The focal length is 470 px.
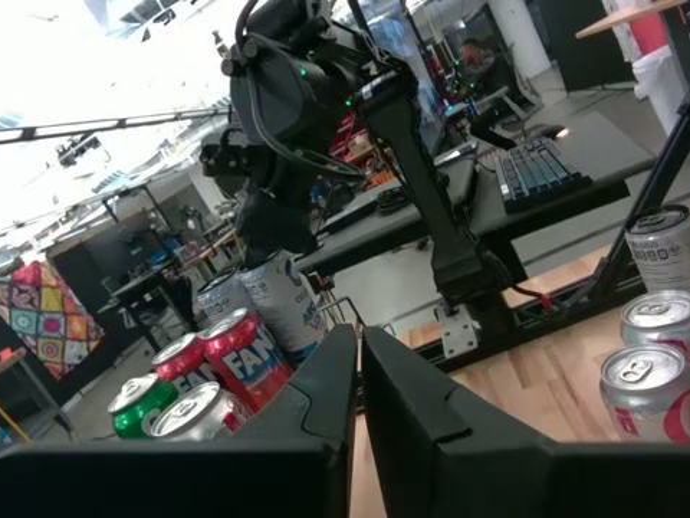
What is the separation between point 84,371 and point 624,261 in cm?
590.6

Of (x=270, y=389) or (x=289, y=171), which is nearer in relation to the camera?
(x=289, y=171)

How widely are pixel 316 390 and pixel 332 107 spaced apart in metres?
0.352

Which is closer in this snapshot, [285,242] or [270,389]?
[285,242]

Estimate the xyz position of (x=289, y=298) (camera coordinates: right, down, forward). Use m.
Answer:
(-0.061, 0.043, 0.500)

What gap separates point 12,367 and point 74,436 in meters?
0.802

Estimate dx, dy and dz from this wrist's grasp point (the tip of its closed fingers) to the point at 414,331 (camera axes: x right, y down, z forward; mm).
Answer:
(122, 112, 747)

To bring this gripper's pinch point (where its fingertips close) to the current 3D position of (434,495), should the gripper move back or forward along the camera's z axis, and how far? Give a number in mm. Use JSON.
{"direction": "back", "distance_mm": 50}

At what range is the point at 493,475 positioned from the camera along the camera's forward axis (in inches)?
1.76

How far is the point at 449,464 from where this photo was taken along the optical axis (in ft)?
0.180

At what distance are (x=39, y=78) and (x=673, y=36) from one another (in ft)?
13.922

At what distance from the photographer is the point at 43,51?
3.377 m

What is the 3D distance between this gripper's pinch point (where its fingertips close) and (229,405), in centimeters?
22.9

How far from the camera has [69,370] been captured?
5.098m

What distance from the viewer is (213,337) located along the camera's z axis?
1.506 ft

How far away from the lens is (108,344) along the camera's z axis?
5.446 m

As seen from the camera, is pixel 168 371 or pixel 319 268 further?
pixel 319 268

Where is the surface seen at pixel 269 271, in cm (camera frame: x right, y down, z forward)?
(-8.1, 1.3, 49.1)

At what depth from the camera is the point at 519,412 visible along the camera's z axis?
54.8 cm

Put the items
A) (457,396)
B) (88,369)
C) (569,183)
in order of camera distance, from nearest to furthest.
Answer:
(457,396) → (569,183) → (88,369)

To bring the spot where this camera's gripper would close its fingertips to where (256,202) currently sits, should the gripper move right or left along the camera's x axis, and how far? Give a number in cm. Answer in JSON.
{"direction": "left", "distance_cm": 7.6}

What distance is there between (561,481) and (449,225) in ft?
2.041

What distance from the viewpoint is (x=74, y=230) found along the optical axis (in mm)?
4819

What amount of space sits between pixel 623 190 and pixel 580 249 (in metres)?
1.763

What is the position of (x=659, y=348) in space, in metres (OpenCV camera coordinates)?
(0.234, 0.067, 0.360)

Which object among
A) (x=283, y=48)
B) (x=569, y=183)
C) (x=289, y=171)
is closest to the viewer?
(x=283, y=48)

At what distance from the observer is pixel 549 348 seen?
62.4 centimetres
